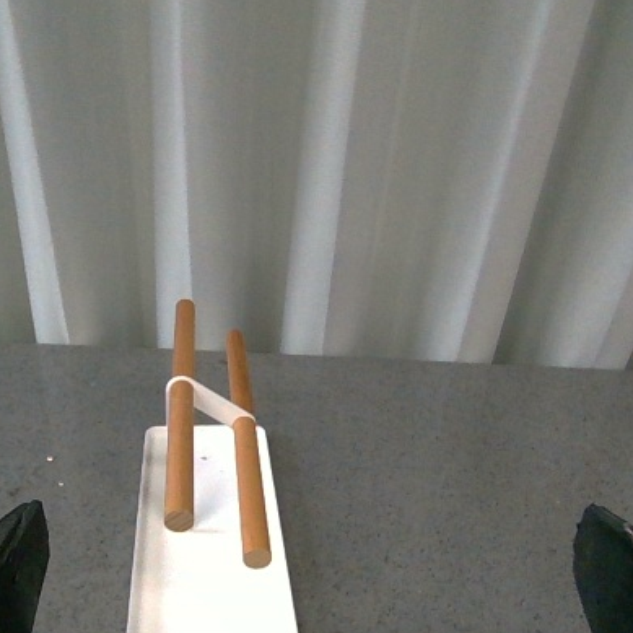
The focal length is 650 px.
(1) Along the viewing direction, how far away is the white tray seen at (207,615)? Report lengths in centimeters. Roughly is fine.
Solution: around 42 cm
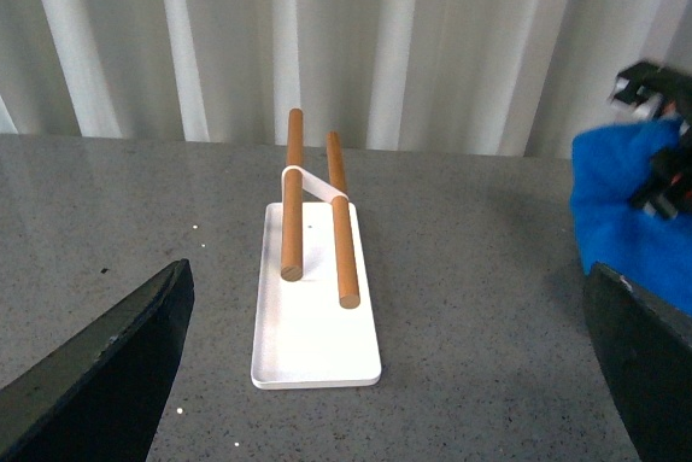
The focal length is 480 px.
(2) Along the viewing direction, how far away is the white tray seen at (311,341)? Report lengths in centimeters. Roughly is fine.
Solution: around 42 cm
